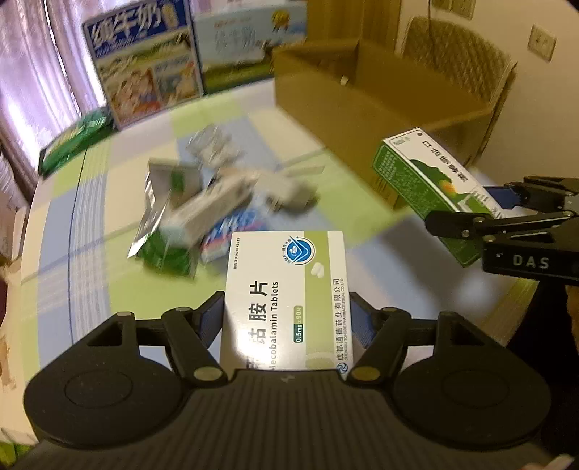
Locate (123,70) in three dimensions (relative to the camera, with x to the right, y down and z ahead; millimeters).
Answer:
(-338, -331, 404)

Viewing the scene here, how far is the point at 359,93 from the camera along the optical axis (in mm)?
282

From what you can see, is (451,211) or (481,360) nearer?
(481,360)

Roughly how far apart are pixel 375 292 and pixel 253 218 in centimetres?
15.8

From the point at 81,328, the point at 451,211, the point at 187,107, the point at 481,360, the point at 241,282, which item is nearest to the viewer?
the point at 481,360

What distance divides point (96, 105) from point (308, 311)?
5.147 ft

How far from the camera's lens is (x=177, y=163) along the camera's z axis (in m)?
0.415

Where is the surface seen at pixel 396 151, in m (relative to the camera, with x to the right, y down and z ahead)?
(0.087, -0.064, 0.198)

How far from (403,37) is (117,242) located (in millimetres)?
1121

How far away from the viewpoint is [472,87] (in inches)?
23.78

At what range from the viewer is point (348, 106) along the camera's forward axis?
313 millimetres

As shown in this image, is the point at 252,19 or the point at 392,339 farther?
the point at 252,19

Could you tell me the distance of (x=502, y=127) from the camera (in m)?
0.633

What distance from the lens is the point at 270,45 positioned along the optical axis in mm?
525

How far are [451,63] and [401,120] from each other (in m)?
0.705

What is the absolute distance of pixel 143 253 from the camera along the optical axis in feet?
0.880

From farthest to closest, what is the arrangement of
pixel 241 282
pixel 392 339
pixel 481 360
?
1. pixel 241 282
2. pixel 392 339
3. pixel 481 360

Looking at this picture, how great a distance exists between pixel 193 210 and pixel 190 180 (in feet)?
0.322

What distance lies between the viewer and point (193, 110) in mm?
524

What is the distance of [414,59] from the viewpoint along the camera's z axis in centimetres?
74.1

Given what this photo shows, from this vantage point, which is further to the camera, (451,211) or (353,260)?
(353,260)

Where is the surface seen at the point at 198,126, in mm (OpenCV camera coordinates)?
(-175, -206, 480)

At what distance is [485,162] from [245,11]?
2.944ft
